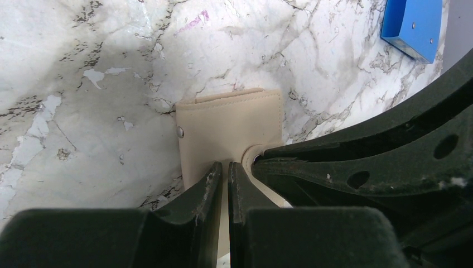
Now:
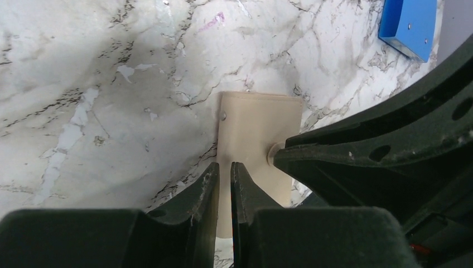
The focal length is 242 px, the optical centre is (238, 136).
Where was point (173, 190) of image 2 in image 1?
[153, 205]
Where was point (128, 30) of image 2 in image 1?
[95, 31]
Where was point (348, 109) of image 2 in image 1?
[349, 113]
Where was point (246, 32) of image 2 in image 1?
[234, 32]
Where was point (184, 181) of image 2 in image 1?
[166, 195]
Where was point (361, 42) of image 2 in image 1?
[362, 43]
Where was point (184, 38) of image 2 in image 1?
[163, 39]
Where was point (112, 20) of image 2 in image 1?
[76, 19]
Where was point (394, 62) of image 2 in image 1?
[398, 63]
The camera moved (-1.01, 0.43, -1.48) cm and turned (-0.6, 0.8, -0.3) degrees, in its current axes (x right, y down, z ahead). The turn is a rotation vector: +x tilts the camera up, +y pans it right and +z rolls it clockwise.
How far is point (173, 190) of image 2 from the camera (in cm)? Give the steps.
In image 1: (153, 205)
Lens distortion: small
With the camera's turn undone = (153, 205) rotated by (0.6, -0.8, 0.3) degrees = (149, 202)
Disparity in x = 149 - 173 = -24 px
Pixels from centre = 149 - 238 = -89 px
Depth = (focal length * move right - pixels from centre * move ahead) / disparity = (242 * (-1.01) - (-89) * (-1.48)) / (-24) = (-244.42 - 131.72) / (-24) = -376.14 / (-24) = 15.7 cm
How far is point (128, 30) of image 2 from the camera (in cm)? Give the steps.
In image 1: (95, 31)
Lens distortion: small
With the camera's turn undone = (95, 31) rotated by (0.6, -0.8, 0.3) degrees = (90, 26)
Disparity in x = 90 - 128 = -38 px
Pixels from centre = 90 - 238 = -148 px
Depth = (focal length * move right - pixels from centre * move ahead) / disparity = (242 * (-1.01) - (-148) * (-1.48)) / (-38) = (-244.42 - 219.04) / (-38) = -463.46 / (-38) = 12.2 cm
